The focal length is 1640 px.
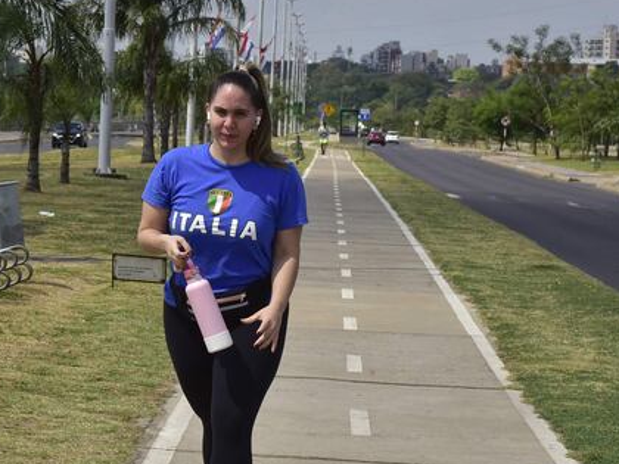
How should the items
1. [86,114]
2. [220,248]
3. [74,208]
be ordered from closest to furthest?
[220,248], [74,208], [86,114]

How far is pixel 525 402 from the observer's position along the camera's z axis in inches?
452

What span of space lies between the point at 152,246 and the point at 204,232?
0.68 feet

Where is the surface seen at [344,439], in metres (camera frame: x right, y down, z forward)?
(0.21, 1.23, 9.67)

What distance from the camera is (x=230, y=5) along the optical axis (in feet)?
184

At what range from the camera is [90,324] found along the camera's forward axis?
15.0 meters

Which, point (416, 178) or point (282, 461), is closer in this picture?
point (282, 461)

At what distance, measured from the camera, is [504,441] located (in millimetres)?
9931

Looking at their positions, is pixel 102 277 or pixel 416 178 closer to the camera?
pixel 102 277

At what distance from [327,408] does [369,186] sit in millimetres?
42619

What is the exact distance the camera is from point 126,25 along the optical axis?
55.5m

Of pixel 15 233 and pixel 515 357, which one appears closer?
pixel 515 357

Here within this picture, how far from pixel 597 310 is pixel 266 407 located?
8.18 meters

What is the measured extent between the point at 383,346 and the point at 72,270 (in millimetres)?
6932

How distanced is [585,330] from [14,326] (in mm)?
5606

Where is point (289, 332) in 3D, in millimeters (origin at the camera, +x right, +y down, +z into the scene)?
(-179, 904, 14766)

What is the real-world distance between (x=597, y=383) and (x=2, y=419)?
4897 mm

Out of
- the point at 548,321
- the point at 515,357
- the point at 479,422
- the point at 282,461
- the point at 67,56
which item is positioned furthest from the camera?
the point at 67,56

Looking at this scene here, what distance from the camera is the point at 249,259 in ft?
20.5

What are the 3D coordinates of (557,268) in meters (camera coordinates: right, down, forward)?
(3.61, 0.54, 24.02)

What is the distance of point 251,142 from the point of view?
627cm

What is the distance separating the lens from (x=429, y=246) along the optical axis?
27.4 meters

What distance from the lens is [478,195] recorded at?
174 feet
